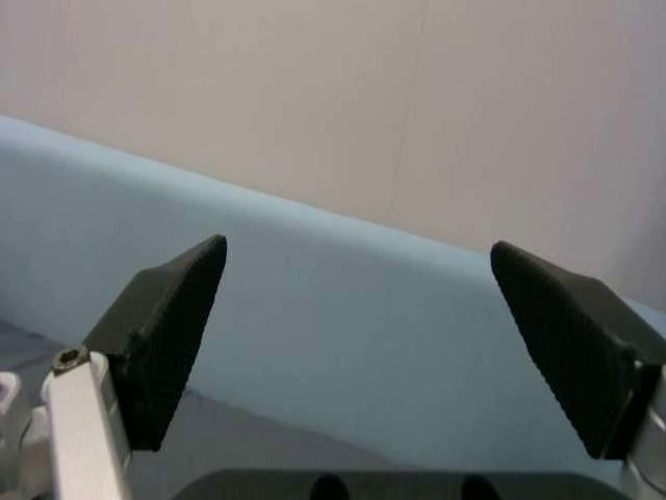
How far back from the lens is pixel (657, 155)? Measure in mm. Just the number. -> 743
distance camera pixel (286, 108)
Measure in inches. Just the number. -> 32.4
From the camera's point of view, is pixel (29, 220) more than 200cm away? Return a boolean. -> false
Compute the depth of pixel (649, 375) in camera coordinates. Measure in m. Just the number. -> 0.074
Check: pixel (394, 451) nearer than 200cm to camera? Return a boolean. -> true
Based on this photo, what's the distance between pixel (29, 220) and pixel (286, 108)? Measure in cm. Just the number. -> 64.8
